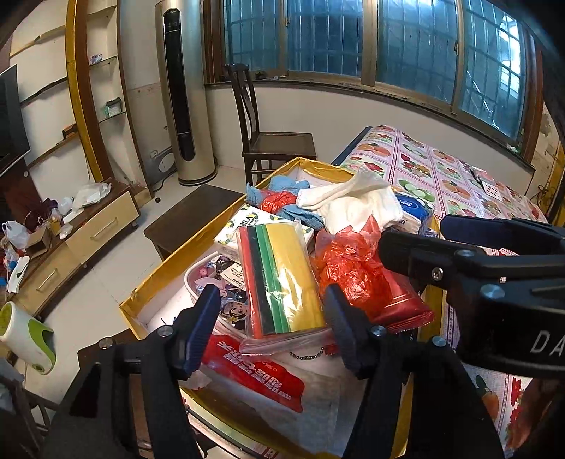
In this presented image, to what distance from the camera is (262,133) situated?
1.396 metres

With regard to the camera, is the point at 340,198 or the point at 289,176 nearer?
the point at 340,198

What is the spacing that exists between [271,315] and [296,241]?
0.055 m

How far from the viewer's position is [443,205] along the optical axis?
305 mm

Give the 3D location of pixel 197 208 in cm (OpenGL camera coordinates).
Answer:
(-27.6, 8.7, -77.4)

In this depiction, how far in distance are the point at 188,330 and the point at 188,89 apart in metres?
1.737

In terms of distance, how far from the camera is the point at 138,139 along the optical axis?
56.81 inches

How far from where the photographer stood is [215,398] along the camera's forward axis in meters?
0.103

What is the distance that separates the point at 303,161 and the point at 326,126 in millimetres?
1287

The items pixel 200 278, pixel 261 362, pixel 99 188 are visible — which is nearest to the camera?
pixel 261 362

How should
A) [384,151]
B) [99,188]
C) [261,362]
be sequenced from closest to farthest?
[261,362] → [384,151] → [99,188]

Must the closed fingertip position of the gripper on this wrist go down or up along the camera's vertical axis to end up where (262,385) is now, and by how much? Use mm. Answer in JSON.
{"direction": "down", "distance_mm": 55}

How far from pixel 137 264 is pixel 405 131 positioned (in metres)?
1.914

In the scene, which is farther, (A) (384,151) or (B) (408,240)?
(A) (384,151)

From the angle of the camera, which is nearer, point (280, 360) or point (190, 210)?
point (280, 360)

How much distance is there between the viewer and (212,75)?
1471 millimetres

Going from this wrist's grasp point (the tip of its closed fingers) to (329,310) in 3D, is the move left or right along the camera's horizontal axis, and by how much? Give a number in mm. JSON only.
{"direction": "right", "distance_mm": 30}

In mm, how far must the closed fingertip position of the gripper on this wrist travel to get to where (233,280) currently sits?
51

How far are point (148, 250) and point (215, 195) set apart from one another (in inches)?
28.80

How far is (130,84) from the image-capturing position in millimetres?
1136

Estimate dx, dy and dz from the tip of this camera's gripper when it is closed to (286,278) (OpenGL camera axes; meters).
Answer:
(0.010, 0.006, -0.003)

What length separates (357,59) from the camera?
110.0 cm

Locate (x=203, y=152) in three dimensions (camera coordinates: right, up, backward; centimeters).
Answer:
(-58.3, 67.6, -169.2)

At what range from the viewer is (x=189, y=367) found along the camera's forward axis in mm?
63

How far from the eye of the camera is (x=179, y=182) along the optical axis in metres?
1.806

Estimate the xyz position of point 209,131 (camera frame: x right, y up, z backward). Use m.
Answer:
(-0.532, 0.861, -1.659)

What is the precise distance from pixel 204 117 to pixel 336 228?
1.766 meters
